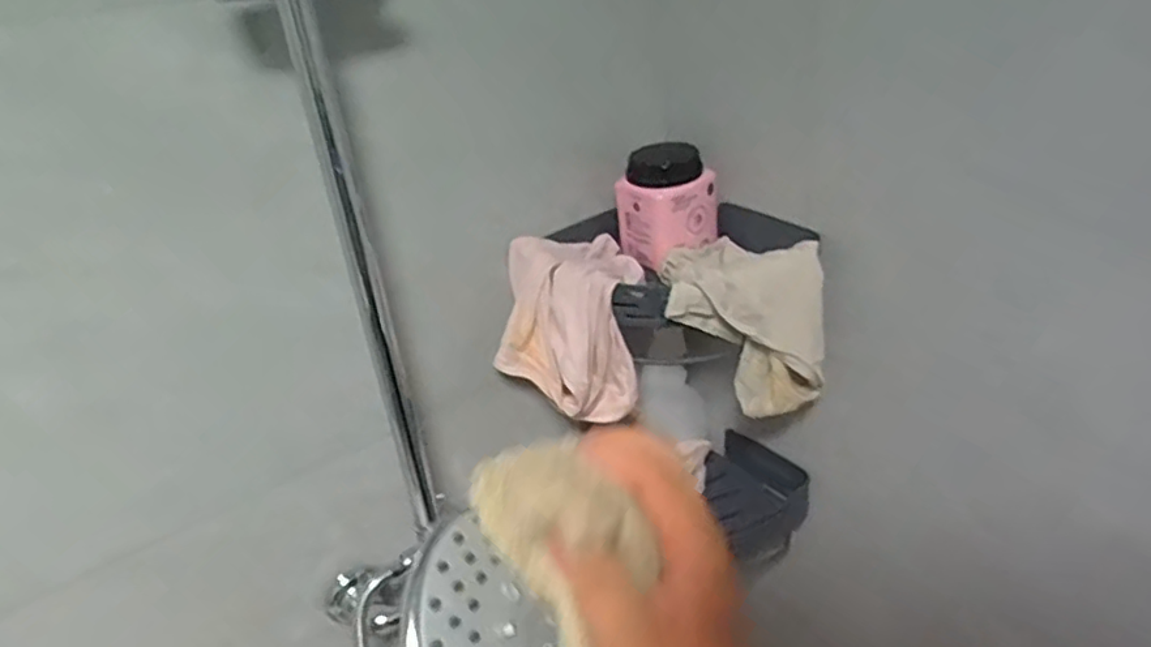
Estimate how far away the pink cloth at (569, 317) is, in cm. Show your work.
Edge pixels: (603, 234), (603, 424)
Real size ≈ 19.2 cm
Size in the image = 424 - 234 = 190 px
Focal length ≈ 760 px
Distance = focal length × real size / size in the image = 760 × 19.2 / 190 = 76.8 cm
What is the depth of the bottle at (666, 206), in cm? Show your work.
Edge pixels: (657, 142), (657, 270)
Real size ≈ 13.4 cm
Size in the image = 270 - 142 = 128 px
Distance = focal length × real size / size in the image = 760 × 13.4 / 128 = 79.6 cm
